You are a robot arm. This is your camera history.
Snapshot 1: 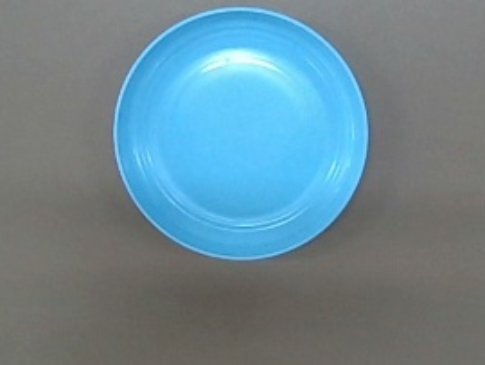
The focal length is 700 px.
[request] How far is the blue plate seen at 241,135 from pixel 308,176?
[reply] 2.5 in
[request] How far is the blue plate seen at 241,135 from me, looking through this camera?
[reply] 22.1 in
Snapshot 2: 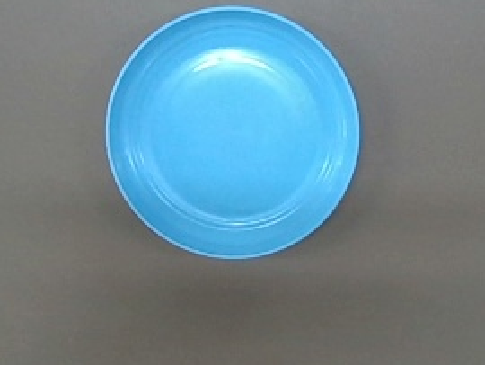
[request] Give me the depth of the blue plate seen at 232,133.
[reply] 22.1 in
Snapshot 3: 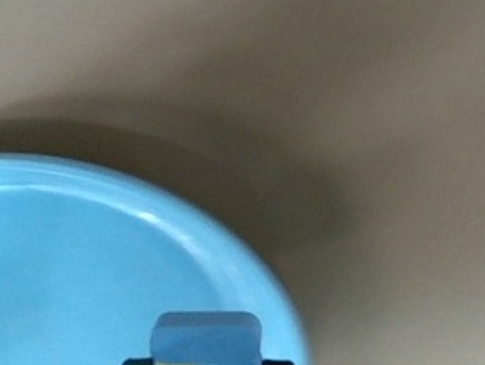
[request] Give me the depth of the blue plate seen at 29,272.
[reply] 10.1 in
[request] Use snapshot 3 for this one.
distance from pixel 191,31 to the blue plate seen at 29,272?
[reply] 4.3 in
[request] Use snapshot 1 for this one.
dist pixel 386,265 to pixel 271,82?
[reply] 7.0 in
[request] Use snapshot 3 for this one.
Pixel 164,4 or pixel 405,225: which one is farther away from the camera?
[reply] pixel 405,225
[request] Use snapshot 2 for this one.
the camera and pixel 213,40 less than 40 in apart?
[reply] yes
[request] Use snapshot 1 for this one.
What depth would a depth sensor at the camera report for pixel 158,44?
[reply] 20.9 in
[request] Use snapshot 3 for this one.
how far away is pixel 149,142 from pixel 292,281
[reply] 3.1 in
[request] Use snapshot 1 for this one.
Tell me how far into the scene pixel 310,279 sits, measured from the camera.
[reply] 23.0 in
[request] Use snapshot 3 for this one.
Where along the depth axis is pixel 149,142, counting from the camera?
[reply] 9.2 in
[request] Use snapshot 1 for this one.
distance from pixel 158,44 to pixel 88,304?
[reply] 9.0 in
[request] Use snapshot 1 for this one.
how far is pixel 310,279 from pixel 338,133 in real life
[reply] 4.9 in
